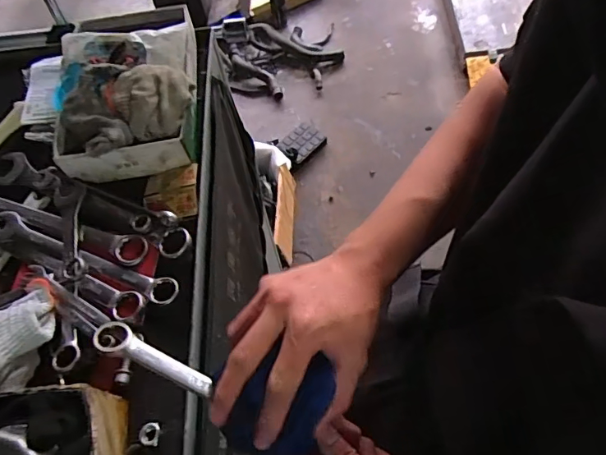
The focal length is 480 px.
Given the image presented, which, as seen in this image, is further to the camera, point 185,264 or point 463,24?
point 463,24

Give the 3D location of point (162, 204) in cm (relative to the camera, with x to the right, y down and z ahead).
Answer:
(-14.8, -2.4, 50.5)

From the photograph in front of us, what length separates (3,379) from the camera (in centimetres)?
40.8

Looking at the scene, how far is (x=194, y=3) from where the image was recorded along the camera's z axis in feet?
6.55

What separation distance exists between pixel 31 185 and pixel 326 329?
0.41 meters

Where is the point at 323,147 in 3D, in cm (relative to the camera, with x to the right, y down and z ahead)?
(7.3, -29.1, 174.3)

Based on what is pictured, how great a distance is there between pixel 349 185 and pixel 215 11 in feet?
3.42

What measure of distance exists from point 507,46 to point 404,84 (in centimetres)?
38.4

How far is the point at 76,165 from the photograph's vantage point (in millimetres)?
514

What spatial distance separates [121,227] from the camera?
509 mm

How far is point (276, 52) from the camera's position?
2005 mm

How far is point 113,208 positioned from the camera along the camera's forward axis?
513mm

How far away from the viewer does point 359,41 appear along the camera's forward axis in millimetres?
1991

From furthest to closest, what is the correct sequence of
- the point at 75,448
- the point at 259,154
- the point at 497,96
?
1. the point at 259,154
2. the point at 497,96
3. the point at 75,448

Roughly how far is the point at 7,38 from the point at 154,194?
16.45 inches

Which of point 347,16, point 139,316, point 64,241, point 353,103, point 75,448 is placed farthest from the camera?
point 347,16

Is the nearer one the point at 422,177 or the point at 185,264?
the point at 422,177

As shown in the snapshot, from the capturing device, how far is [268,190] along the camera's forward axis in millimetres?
1451

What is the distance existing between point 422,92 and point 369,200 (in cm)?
53.0

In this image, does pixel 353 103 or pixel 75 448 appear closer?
pixel 75 448

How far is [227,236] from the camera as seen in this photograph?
0.56 meters

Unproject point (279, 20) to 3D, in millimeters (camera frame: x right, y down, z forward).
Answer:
(-101, -894, 2075)

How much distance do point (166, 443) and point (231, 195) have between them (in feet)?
0.97
